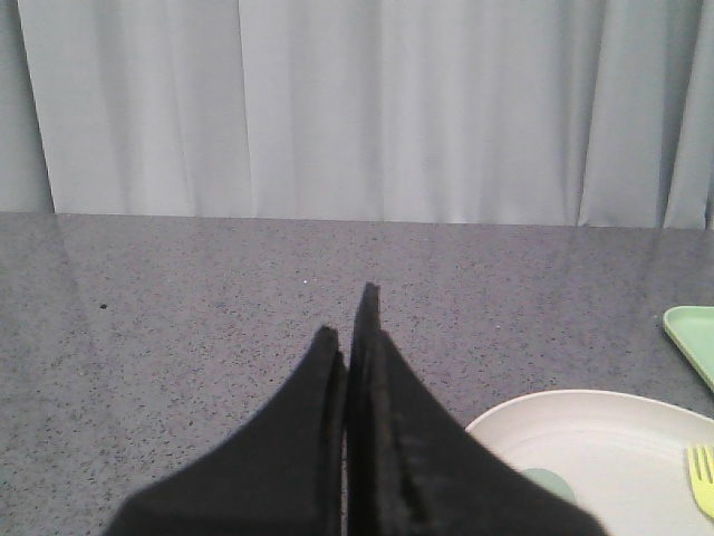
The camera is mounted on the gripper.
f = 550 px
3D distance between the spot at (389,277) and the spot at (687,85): 42.5 cm
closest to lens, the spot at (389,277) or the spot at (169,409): The spot at (169,409)
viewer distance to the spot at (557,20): 64.0 cm
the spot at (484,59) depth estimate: 66.3 cm
